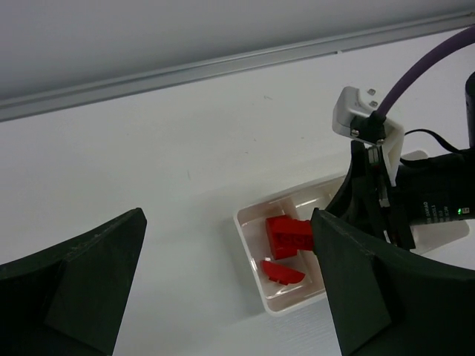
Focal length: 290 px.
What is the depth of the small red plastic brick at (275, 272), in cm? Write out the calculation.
Physical size: about 5.7 cm
Opposite edges: (261, 267), (300, 281)
Size in the image = sqrt((300 - 261)^2 + (281 - 267)^2) = 41 px
Depth = focal length * physical size / size in the image = 290 * 5.7 / 41 = 40.3 cm
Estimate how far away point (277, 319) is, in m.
0.42
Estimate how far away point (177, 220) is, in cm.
45.9
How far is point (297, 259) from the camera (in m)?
0.45
